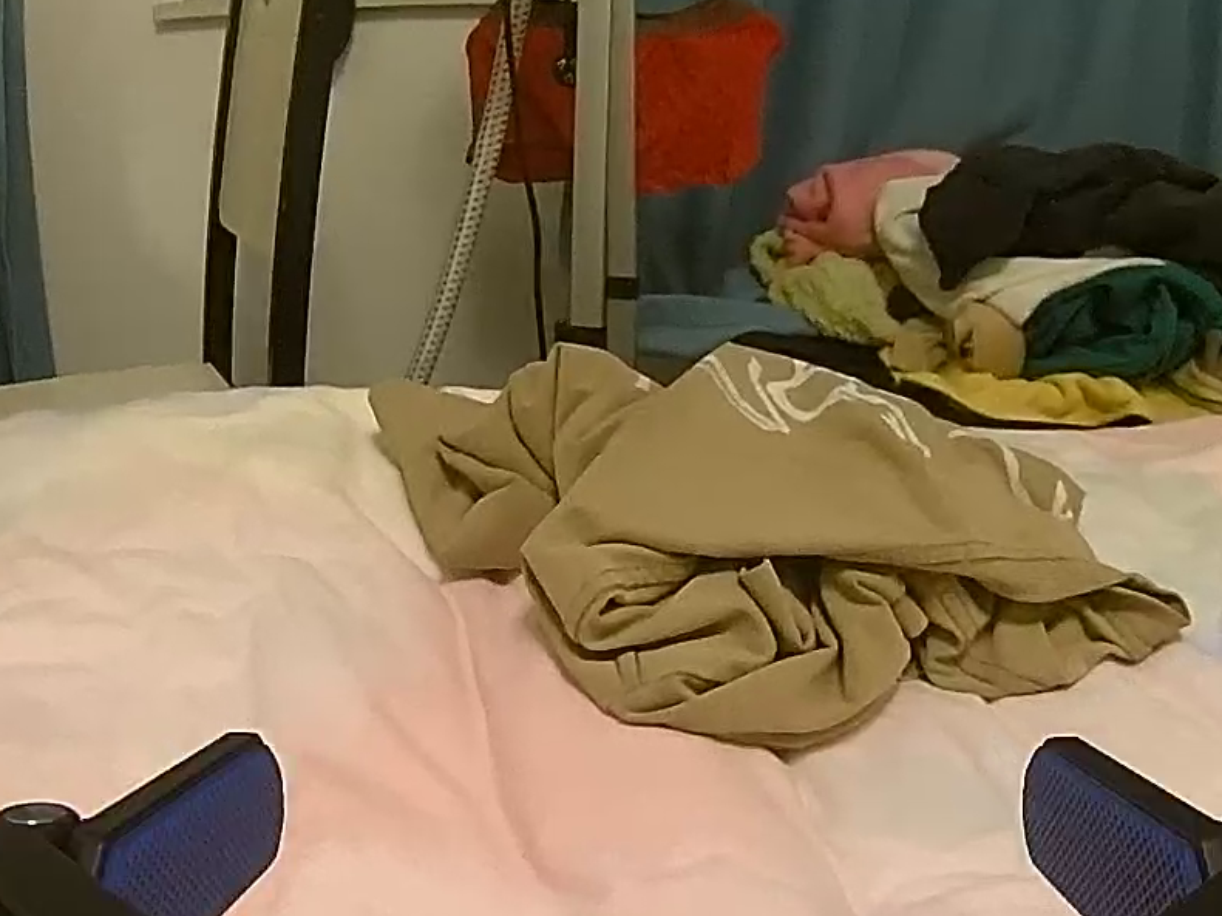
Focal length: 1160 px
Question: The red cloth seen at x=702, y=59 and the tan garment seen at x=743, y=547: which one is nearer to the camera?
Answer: The tan garment.

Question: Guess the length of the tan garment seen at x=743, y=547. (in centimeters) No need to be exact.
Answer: 35 centimeters.

